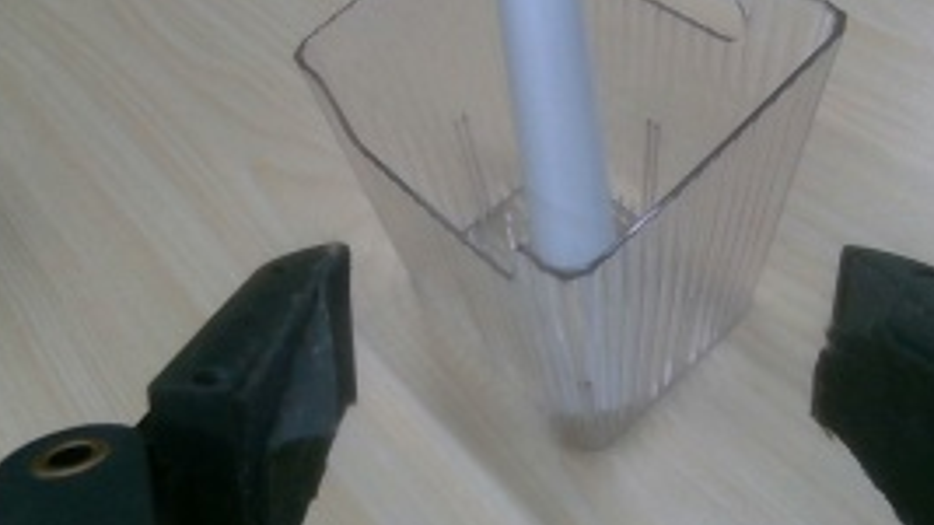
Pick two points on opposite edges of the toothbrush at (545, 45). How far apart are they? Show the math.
True size ≈ 2.1 cm
Edge pixels: (509, 51), (585, 39)
Apparent size = √((585 - 509)² + (51 - 39)²) = 77 px
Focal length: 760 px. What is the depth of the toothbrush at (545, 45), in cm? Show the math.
Distance = focal length · true size / apparent size = 760 · 2.1 / 77 = 20.7 cm
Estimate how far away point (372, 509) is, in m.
0.234
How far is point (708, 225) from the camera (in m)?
0.177
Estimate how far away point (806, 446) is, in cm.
23.0
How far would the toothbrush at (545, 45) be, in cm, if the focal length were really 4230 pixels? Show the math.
Distance = focal length · true size / apparent size = 4230 · 2.1 / 77 = 115.4 cm
